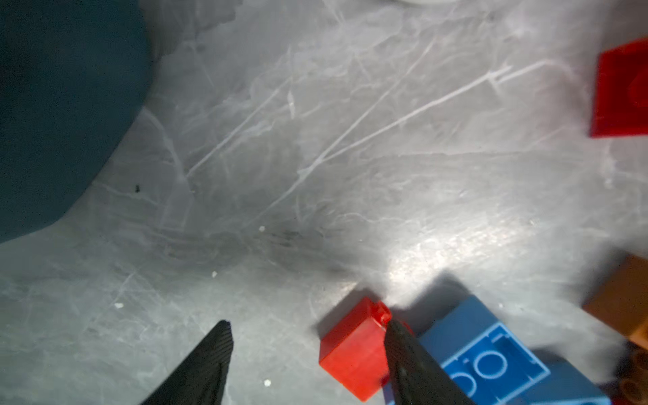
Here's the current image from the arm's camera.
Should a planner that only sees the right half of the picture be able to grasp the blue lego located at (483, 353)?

Yes

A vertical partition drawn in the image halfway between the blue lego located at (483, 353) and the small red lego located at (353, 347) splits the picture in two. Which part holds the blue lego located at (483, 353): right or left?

Right

